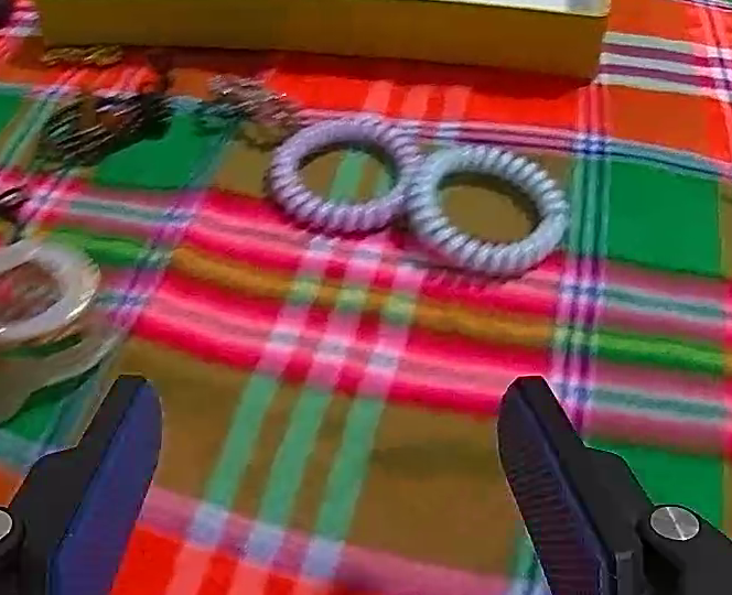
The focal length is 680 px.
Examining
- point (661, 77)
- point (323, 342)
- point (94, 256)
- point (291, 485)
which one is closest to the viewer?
point (291, 485)

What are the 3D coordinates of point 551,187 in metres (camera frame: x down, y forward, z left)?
(-0.036, 0.224, -0.064)

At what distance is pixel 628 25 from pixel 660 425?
20.1 centimetres

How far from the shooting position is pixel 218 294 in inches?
8.45

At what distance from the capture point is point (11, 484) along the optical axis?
0.581 ft

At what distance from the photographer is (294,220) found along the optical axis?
231 millimetres

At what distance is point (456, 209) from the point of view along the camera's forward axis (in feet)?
0.753

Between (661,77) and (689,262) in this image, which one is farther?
(661,77)

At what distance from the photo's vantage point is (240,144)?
0.255 metres

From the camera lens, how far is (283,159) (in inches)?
9.36

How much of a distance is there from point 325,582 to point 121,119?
0.193 metres

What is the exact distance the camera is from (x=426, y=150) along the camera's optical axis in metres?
0.246

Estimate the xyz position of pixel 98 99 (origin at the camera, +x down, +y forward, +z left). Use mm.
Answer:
(-83, 266, 115)

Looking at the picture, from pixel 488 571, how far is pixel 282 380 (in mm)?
80

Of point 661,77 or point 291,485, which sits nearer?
point 291,485

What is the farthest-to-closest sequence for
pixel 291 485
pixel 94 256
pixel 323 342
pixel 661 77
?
pixel 661 77 → pixel 94 256 → pixel 323 342 → pixel 291 485

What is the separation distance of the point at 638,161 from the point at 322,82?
13.3 cm

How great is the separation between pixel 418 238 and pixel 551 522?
0.141m

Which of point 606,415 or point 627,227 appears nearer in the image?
point 606,415

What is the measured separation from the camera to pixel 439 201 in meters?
0.231

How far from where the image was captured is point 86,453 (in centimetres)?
9.3

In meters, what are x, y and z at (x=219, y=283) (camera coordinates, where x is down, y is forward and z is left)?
(-0.004, 0.217, 0.047)

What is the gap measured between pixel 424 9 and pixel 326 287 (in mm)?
124
